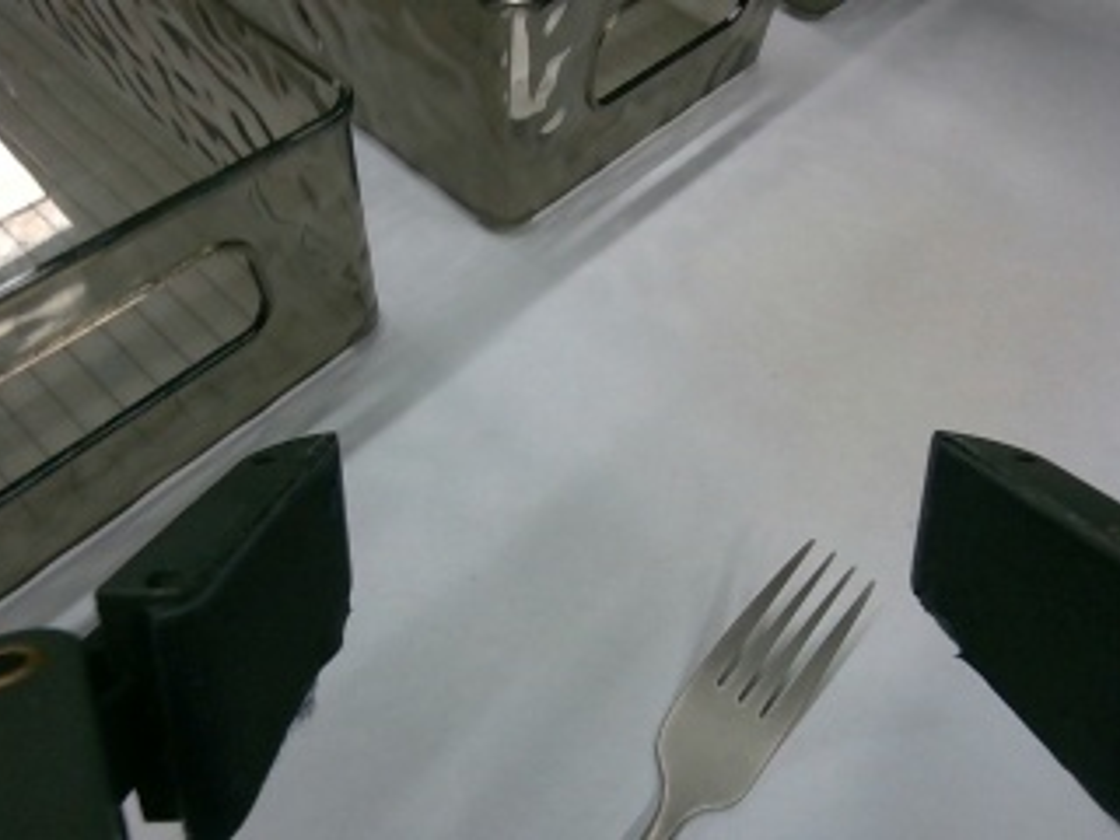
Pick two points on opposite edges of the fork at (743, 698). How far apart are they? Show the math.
Physical size ≈ 2.5 cm
Endpoints: (698, 666), (789, 731)
Size in the image = √((789 - 698)² + (731 - 666)²) = 112 px
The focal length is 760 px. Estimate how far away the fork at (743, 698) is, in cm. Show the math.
Depth = focal length · physical size / size in the image = 760 · 2.5 / 112 = 17.0 cm
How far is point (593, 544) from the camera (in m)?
0.193
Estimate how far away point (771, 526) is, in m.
0.201
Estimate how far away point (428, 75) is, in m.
0.214
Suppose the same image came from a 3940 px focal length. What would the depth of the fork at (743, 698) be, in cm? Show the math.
Depth = focal length · physical size / size in the image = 3940 · 2.5 / 112 = 87.9 cm
